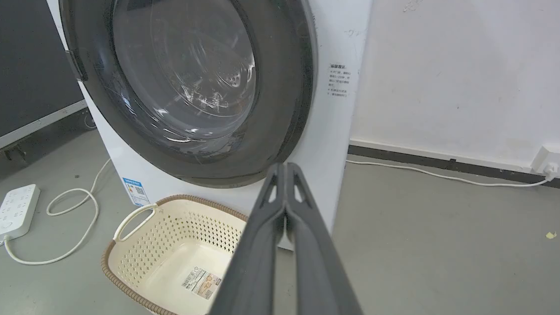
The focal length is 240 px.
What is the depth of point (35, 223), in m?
0.753
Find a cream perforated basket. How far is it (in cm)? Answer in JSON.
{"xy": [164, 263], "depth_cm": 62.9}
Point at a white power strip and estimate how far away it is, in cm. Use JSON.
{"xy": [12, 223], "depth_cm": 71.3}
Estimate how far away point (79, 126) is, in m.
1.268
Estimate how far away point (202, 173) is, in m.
0.513
